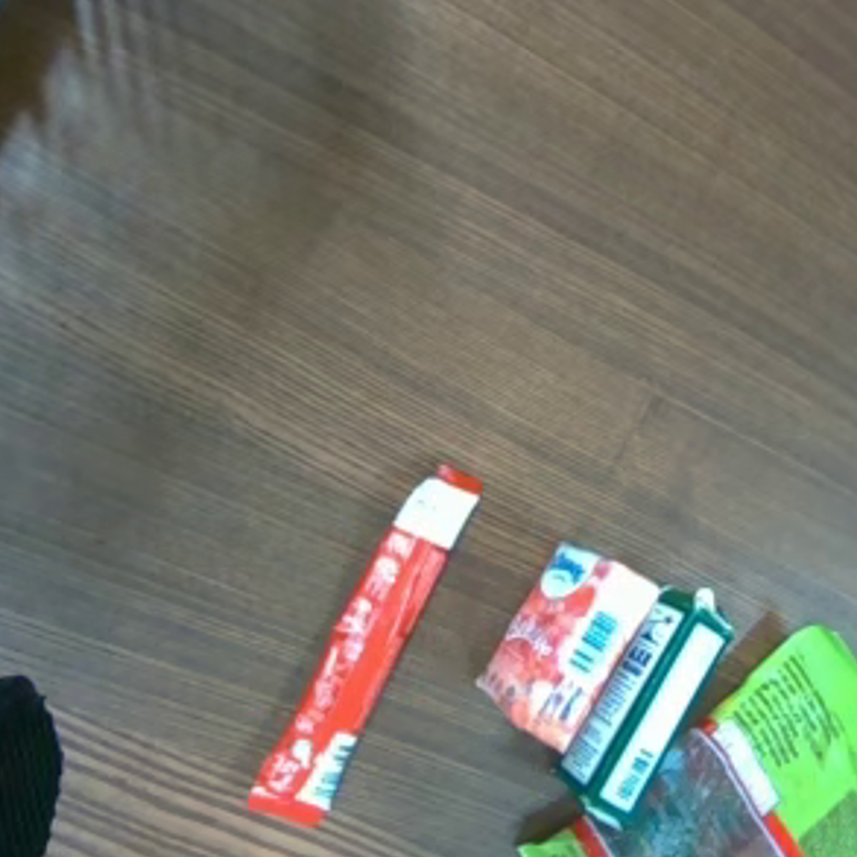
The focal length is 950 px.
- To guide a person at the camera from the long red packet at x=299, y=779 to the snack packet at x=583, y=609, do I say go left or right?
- Right.
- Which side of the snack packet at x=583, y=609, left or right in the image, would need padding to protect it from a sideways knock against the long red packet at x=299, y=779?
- Left.
